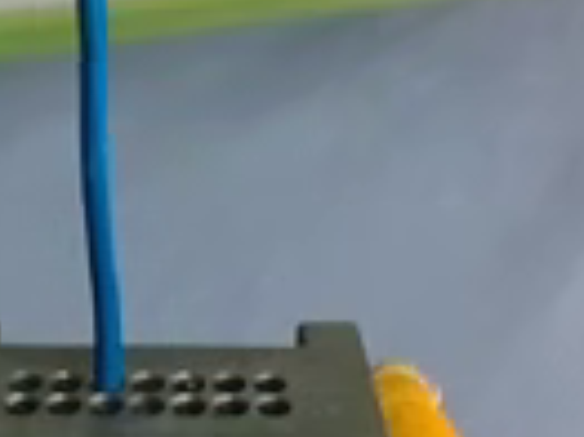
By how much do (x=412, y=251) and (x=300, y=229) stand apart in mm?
56

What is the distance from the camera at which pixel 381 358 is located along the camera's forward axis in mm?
695

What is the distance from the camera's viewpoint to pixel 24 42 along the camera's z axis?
0.577m

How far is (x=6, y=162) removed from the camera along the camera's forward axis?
0.656m

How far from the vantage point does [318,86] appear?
25.17 inches

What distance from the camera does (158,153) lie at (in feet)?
2.148

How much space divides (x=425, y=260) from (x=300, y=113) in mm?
98

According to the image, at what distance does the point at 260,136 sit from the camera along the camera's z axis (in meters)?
0.650

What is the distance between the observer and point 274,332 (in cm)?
69.3

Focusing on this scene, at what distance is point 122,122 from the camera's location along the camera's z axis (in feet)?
2.128

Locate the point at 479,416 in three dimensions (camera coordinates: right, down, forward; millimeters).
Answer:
(95, 102, 707)

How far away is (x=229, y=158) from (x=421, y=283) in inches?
4.52

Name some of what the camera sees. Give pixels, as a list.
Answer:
- connector [149, 408]

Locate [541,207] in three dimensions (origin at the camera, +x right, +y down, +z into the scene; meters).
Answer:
(0.118, -0.005, 0.662)

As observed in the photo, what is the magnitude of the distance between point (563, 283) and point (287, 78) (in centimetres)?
17.0
